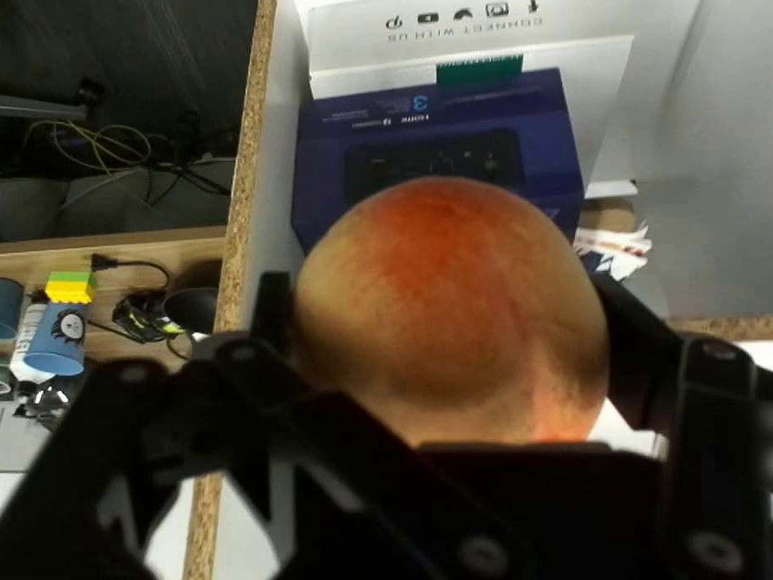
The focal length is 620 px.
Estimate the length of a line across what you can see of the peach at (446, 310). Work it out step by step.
True size ≈ 7.0 cm
Endpoints: (294, 313), (601, 308)
Apparent size = √((601 − 294)² + (313 − 308)²) = 307 px
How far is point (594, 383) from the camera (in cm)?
13.2
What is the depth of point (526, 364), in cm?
12.5
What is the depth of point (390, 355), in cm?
12.9
